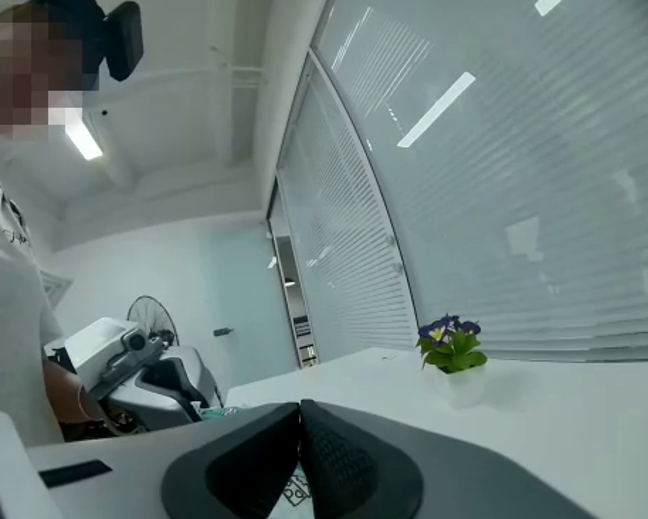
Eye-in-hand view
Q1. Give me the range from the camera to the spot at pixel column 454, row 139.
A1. It's about 47 centimeters away.

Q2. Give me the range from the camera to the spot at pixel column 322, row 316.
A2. It's about 138 centimeters away.

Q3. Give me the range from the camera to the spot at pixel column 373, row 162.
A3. It's about 76 centimeters away.

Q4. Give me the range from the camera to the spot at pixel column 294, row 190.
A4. It's about 160 centimeters away.

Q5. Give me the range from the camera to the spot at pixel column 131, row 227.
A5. It's about 214 centimeters away.

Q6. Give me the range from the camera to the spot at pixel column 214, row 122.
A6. It's about 219 centimeters away.

